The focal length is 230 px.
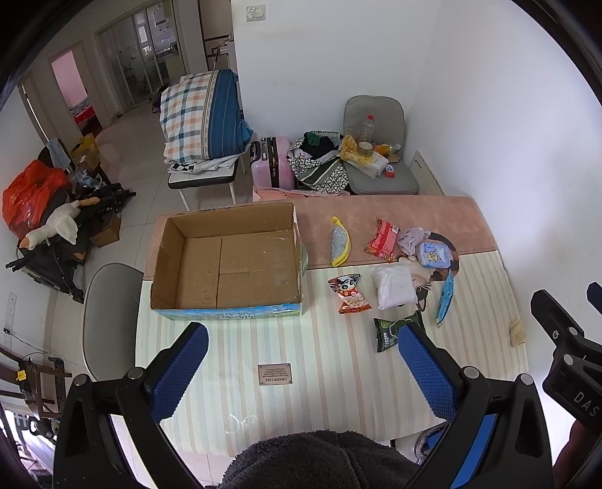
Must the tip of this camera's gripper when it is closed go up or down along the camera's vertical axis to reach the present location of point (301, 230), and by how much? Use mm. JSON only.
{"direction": "up", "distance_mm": 106}

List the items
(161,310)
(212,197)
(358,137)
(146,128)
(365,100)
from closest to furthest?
(161,310) < (365,100) < (358,137) < (212,197) < (146,128)

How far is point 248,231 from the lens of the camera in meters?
0.62

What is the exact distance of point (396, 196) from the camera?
714 millimetres

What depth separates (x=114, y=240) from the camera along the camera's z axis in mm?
1440

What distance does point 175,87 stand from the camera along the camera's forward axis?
0.95 metres

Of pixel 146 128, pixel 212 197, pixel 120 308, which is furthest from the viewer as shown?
pixel 146 128

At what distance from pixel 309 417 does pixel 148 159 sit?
2.67 m

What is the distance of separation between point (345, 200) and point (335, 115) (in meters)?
0.79

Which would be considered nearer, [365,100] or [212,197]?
[365,100]

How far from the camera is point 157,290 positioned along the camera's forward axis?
44.9 centimetres

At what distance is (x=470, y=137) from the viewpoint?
0.67 meters

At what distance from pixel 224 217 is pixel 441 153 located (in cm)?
103.0

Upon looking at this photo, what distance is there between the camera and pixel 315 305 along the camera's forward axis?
1.778 feet

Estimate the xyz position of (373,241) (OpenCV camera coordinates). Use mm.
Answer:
(194, -39, 606)

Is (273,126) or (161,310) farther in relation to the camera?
(273,126)

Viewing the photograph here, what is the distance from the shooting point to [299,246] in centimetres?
49.8

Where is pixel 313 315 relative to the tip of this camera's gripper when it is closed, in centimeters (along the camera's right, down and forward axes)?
(2.8, 10.6, 40.0)

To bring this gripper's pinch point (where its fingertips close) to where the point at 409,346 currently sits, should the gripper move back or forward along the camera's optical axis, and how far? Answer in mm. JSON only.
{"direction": "back", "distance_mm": 28}

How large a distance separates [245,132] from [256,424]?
4.262 feet

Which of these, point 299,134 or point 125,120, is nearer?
point 299,134

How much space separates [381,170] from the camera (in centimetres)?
114.4

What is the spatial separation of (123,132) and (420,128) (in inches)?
152.49

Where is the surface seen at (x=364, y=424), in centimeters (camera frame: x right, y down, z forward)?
(14.0, 38.2, 40.5)

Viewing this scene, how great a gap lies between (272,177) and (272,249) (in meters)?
0.71

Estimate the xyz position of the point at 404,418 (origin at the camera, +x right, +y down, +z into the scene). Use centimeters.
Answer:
(24.1, 38.4, 40.5)

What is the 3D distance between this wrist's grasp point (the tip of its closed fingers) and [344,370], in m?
0.42
